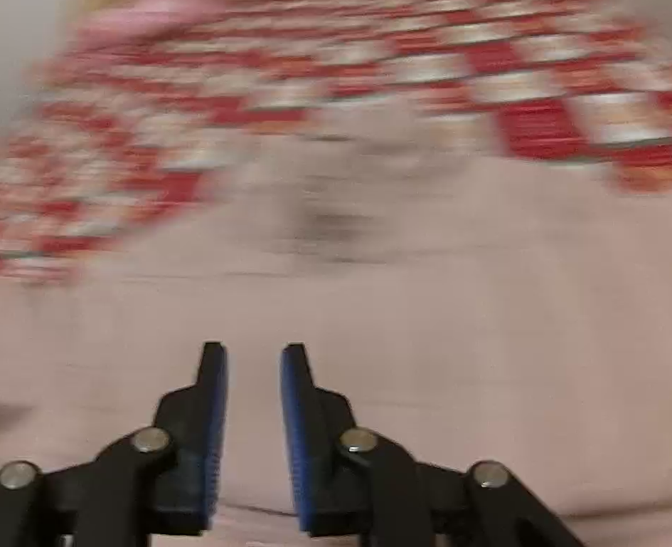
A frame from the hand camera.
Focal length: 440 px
What's the straight distance from the point at (24, 189) over to the point at (162, 456), in m? Digits only.
Answer: 0.693
Using depth, how far is the point at (461, 460) from the point at (276, 221), in m? Digits only.
Answer: 0.206
depth check: the point at (235, 40) vs the point at (24, 189), which is farther
Answer: point at (235, 40)
Guess how far the point at (183, 325) is from the lens. Give it in m. Digits only.
Answer: 0.254
Need the farther of the point at (75, 164) and the point at (276, 221) from the camera.
Answer: point at (75, 164)
